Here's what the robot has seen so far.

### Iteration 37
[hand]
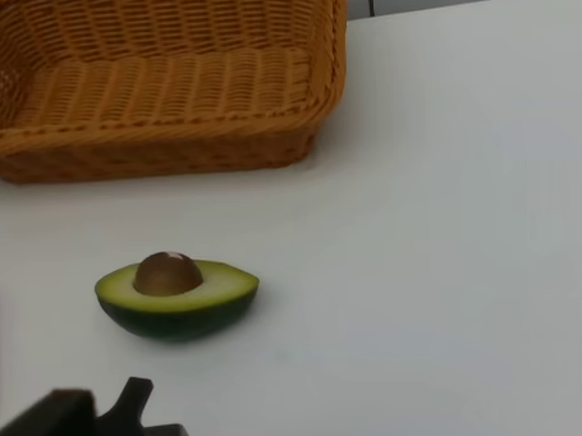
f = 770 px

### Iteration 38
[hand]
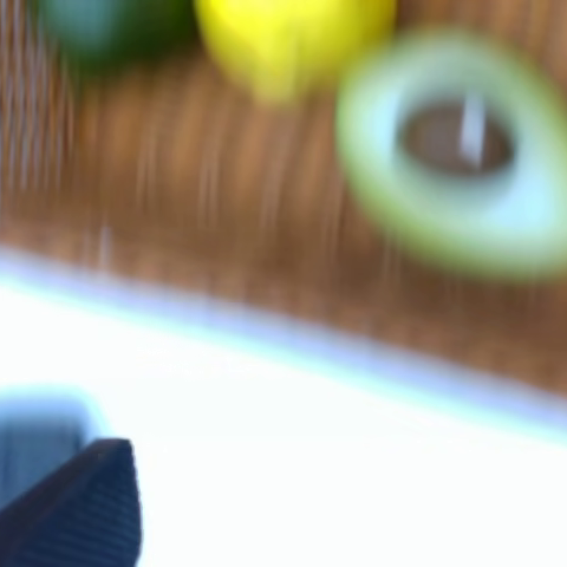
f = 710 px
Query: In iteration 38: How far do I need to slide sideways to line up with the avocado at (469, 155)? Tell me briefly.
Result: 3.3 cm to the right or so.
